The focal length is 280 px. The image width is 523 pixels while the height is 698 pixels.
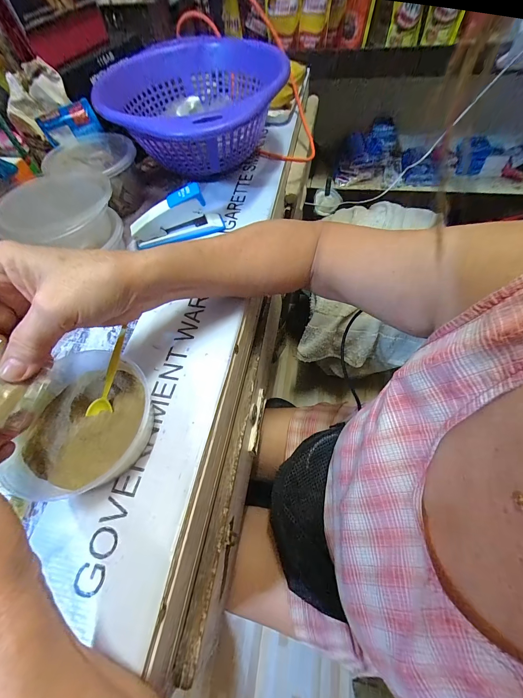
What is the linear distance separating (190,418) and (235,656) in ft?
2.737

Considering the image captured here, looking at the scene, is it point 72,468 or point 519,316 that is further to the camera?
point 72,468

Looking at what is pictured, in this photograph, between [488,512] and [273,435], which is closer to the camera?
[488,512]

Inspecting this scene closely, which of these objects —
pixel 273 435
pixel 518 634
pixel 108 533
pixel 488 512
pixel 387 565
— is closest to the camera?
pixel 518 634

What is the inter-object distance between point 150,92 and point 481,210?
2.887 ft

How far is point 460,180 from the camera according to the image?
86.1 centimetres

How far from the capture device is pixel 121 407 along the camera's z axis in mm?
245

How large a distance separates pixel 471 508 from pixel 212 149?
461 millimetres

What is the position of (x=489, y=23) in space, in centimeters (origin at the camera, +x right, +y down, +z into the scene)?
(49.5, -70.6, 61.7)

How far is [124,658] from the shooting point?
0.171 m

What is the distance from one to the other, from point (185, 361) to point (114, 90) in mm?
445

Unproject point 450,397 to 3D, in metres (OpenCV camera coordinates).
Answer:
(0.140, 0.036, 0.207)

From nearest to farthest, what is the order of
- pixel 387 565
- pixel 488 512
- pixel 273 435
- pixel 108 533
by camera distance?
pixel 488 512 → pixel 108 533 → pixel 387 565 → pixel 273 435

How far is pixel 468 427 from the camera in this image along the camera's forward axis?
0.637 ft

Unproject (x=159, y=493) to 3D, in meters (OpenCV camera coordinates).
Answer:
(-0.079, 0.113, 0.218)

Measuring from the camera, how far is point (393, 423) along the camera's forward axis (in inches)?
9.78

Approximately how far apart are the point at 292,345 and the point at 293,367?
0.090 meters

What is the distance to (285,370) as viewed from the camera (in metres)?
1.159

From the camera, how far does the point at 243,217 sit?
0.393m

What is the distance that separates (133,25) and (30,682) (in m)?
0.813

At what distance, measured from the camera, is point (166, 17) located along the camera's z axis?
0.499 meters

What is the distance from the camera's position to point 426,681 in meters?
0.179

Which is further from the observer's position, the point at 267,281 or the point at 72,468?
the point at 267,281
